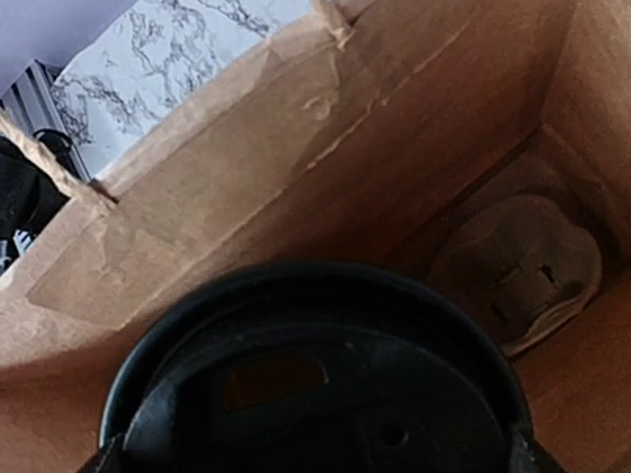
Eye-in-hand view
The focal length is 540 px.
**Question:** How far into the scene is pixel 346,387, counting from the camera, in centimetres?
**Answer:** 8.5 centimeters

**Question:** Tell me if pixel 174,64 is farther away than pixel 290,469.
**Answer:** yes

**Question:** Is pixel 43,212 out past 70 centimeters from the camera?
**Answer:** no

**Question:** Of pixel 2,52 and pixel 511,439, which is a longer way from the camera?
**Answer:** pixel 2,52

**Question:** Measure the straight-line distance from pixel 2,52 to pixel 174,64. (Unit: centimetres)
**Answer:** 24.1 centimeters

